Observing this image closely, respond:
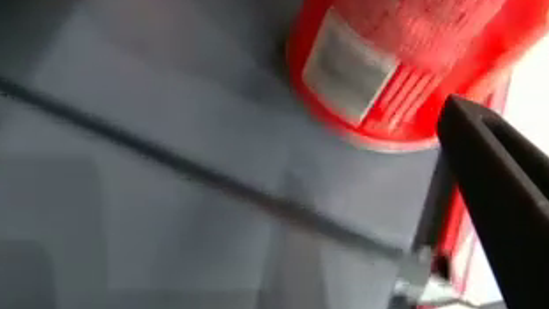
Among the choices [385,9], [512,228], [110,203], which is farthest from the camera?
[110,203]

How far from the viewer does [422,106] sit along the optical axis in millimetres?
174

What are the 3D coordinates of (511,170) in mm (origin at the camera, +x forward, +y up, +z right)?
(108, -3, 40)

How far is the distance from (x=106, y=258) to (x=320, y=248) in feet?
0.210

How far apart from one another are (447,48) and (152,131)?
3.60 inches

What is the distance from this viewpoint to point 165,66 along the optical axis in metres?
0.198

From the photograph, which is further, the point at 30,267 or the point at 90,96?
the point at 90,96

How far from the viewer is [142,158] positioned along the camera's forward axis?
18.3 cm

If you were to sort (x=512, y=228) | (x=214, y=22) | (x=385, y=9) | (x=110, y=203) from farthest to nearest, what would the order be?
1. (x=214, y=22)
2. (x=110, y=203)
3. (x=385, y=9)
4. (x=512, y=228)

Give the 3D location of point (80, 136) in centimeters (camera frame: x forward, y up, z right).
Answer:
(18.3, 0.6, -6.4)

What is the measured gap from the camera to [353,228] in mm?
184

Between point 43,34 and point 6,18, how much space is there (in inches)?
0.63

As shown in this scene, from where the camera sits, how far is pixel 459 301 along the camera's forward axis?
18.6cm

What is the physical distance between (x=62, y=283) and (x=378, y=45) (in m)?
0.110

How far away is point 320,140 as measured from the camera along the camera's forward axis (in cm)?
19.4

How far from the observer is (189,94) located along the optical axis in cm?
19.5

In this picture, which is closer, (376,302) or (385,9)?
(385,9)

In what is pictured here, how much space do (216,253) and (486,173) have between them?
0.281 ft

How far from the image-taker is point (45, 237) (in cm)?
16.8

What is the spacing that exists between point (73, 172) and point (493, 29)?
124mm

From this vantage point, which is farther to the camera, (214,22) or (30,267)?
(214,22)

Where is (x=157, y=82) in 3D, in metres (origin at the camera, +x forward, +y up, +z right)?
(0.195, 0.025, -0.040)

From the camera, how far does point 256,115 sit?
19.5cm
